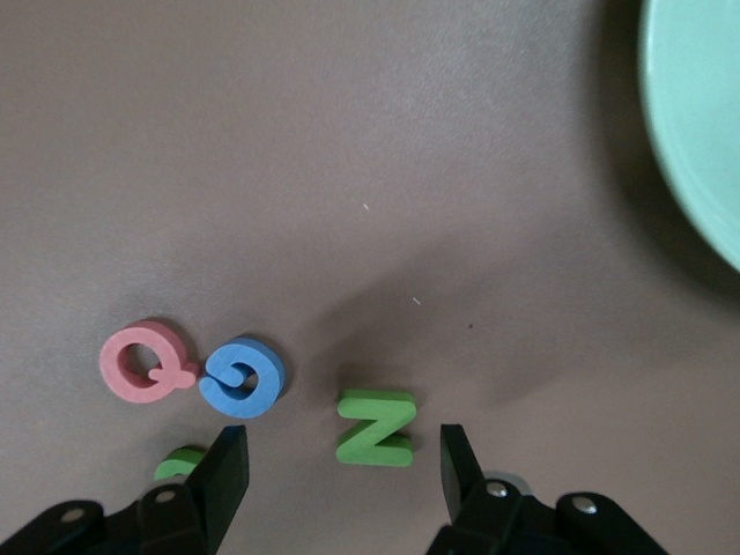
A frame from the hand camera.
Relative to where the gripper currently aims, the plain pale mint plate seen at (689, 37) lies 12.1 cm to the right and 14.4 cm up.
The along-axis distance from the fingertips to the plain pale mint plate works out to 0.5 cm.
